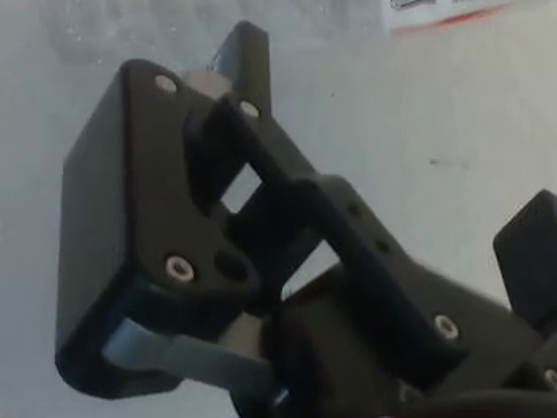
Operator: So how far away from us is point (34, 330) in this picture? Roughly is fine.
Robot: 49 cm.
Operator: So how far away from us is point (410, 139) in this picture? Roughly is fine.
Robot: 42 cm.
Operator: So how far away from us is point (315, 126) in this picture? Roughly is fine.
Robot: 41 cm.
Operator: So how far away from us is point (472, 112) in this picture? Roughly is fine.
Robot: 41 cm.
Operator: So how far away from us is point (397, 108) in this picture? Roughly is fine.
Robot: 41 cm.
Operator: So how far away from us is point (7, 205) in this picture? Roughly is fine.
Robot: 43 cm.
